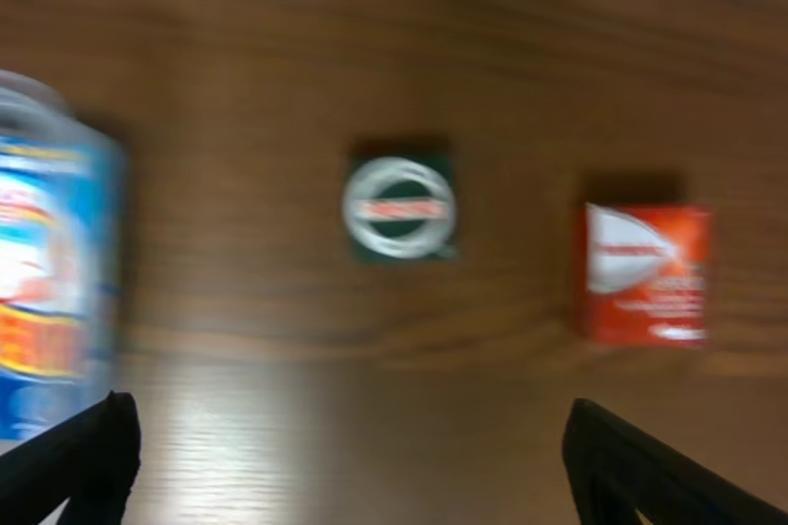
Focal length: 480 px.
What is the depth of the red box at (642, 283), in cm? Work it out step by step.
Physical size: about 8.4 cm
Endpoints: (642, 343), (644, 206)
Apparent size = sqrt((644 - 642)^2 + (343 - 206)^2) = 137 px
Depth = focal length * physical size / apparent size = 480 * 8.4 / 137 = 29.4 cm
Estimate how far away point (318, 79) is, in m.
0.290
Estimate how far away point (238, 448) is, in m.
0.316
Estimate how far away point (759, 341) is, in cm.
33.2
